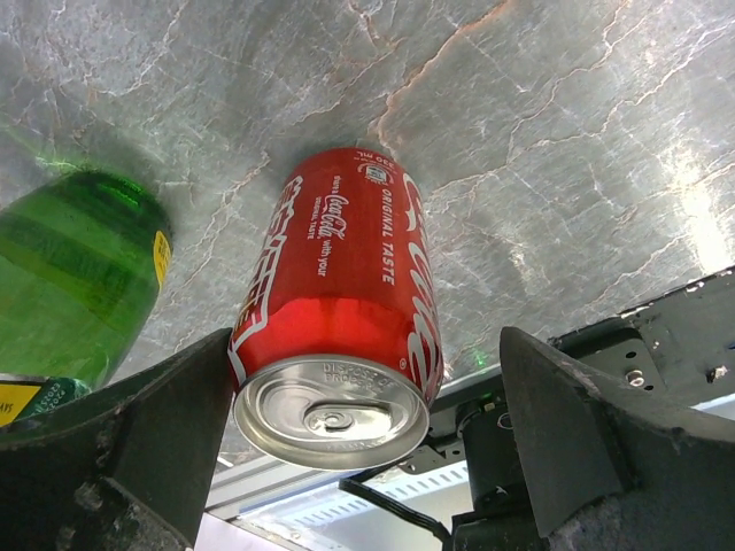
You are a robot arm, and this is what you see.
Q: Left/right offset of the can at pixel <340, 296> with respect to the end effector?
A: Left: 0.7 centimeters
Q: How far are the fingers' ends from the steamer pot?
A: I can't tell, because I don't see any steamer pot.
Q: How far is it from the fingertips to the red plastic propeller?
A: I can't find the red plastic propeller in this picture.
